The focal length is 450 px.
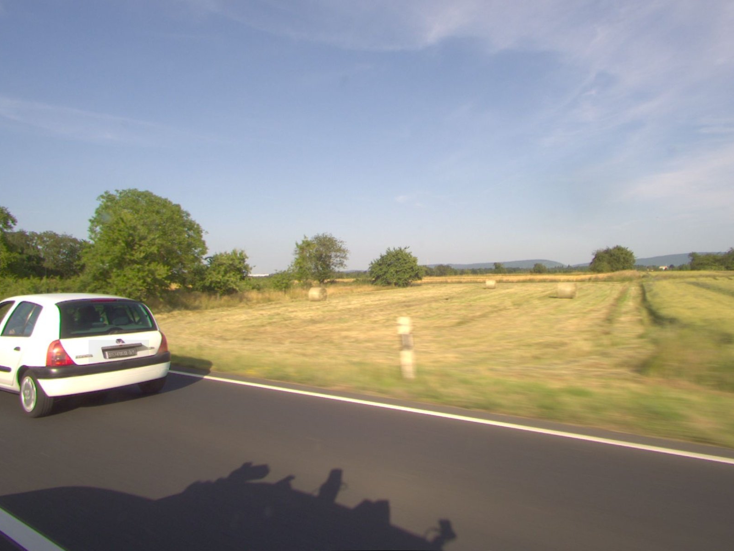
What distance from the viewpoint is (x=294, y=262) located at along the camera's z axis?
180 ft

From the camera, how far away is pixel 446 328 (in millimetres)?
18495

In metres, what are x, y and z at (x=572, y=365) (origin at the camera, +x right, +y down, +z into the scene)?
(4.64, 1.95, 9.96)

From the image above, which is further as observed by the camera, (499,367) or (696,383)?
(499,367)

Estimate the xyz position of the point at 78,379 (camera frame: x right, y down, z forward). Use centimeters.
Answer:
(-297, 103, 474)

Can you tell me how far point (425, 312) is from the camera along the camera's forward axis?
28733mm

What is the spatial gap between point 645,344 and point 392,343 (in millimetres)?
7321

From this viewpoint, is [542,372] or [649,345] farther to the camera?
[649,345]

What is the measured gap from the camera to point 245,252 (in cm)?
4860

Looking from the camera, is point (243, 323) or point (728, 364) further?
point (243, 323)

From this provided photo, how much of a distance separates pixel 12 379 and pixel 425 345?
416 inches

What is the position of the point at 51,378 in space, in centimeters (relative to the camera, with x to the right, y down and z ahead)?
(-358, 112, 524)

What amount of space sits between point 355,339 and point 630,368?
916cm

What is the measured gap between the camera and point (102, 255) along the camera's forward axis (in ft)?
95.4

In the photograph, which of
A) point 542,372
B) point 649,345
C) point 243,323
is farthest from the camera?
point 243,323

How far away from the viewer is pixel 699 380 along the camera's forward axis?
747 cm

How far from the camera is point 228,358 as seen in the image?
955cm

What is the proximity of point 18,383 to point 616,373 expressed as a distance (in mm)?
9705

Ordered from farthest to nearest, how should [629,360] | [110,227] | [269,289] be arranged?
[269,289]
[110,227]
[629,360]

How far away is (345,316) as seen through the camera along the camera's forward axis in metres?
26.8

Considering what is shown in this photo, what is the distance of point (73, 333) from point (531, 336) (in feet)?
47.6

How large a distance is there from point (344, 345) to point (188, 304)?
2466cm

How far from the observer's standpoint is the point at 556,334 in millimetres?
16531
